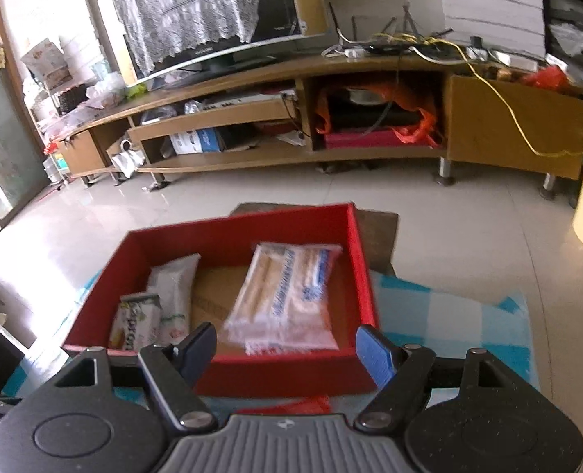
The estimated depth of the box at pixel [283, 371] from the camera is 19.8 centimetres.
The spot at [158, 158] appears at a camera distance of 118.4 centimetres.
The vector from the long wooden TV stand at pixel [324, 109] to the box at pixel [283, 371] has a length of 77.7 centimetres.
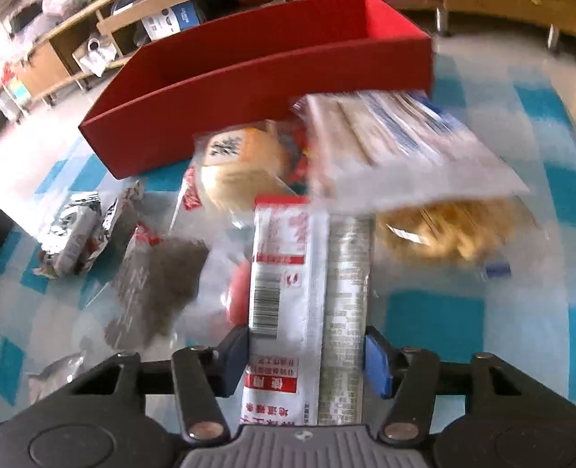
The estimated depth of the long red-and-white sausage pack at pixel [300, 302] from the camera is 12.4 centimetres.
The blurred white packet at pixel [403, 146] appears at a camera distance of 13.9 centimetres.
The vector from the spot at [53, 352] to the long red-and-white sausage pack at pixel [300, 302] has a length of 22.0 centimetres.
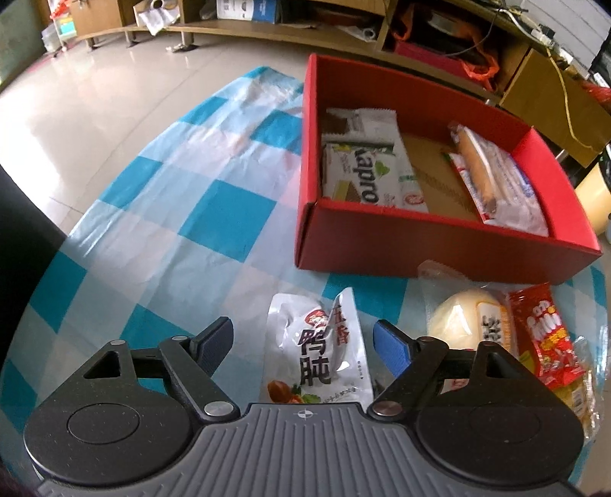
The estimated depth of the pale bun pack at pixel [466, 317] from the camera is 14.5 centimetres.
The white pack at pixel [376, 122] appears at a camera distance of 23.4 centimetres.
The vector from the red box at pixel [420, 237] to the white pack at pixel [376, 122] has a length of 14.1 centimetres.
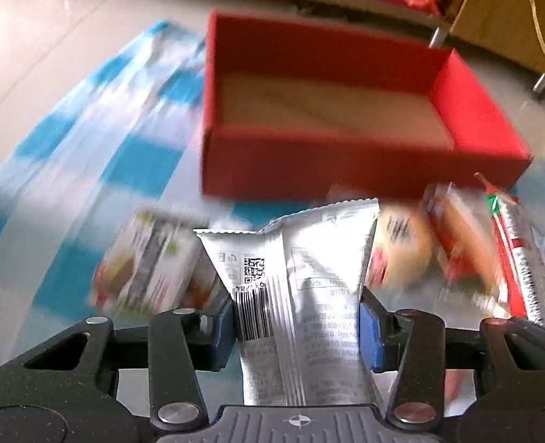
The estimated depth of the red box at pixel [353, 161] from the camera is 28.5 centimetres.
The blue checked cloth at pixel [49, 141] appears at a camera distance of 31.4 centimetres.
The vector from the silver packet at pixel [295, 269] to the blue checked cloth at pixel [49, 141] has a length of 28.4 centimetres.
